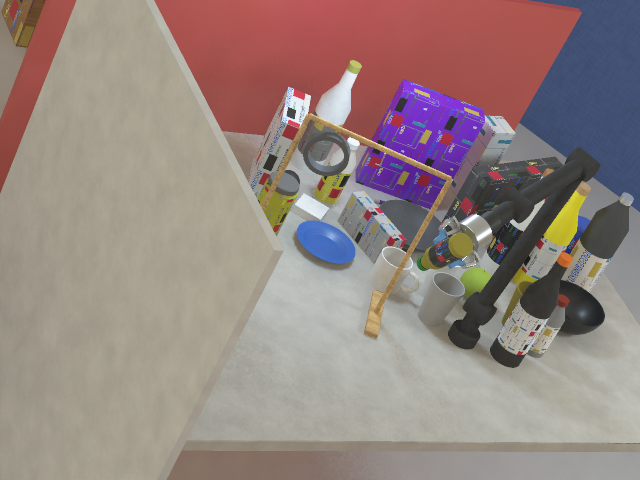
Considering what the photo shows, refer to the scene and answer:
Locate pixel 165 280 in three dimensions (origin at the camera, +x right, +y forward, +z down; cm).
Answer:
(-29.9, 369.6, 7.8)

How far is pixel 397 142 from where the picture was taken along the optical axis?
4.53 meters

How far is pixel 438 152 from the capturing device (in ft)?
14.92

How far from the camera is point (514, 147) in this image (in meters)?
6.74

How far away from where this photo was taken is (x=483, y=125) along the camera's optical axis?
4.66 m

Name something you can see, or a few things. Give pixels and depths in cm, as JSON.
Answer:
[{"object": "box", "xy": [421, 138], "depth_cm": 452.6}]

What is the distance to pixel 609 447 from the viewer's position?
4.21m

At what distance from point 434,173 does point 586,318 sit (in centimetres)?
73.0

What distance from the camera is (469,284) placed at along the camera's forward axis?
4.37m

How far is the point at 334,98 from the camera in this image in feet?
14.57

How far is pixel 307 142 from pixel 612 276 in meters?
2.58

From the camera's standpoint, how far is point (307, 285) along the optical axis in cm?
419.3

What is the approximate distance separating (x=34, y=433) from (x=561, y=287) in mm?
1283

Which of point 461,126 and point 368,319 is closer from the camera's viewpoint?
point 368,319

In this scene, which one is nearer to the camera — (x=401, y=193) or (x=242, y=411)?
(x=242, y=411)

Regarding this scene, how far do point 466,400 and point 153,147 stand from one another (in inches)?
35.25

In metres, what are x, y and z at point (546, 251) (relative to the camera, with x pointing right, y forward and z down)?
(0.530, 4.471, 0.027)

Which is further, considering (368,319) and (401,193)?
(401,193)
